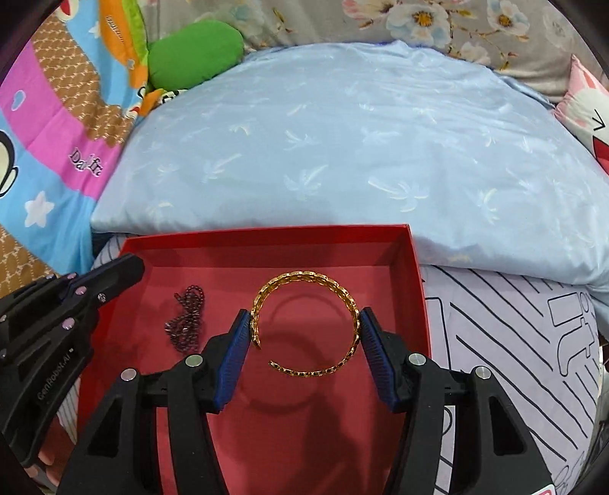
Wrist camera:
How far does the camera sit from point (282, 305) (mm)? Point (282, 305) sits about 170 millimetres away.
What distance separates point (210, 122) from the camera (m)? Its depth is about 0.301 metres.
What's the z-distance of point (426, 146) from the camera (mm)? 203 millimetres.
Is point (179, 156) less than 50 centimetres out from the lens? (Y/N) Y
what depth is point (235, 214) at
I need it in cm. Maybe 18.4 centimetres.
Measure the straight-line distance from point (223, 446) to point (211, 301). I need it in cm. I get 11.5 centimetres.
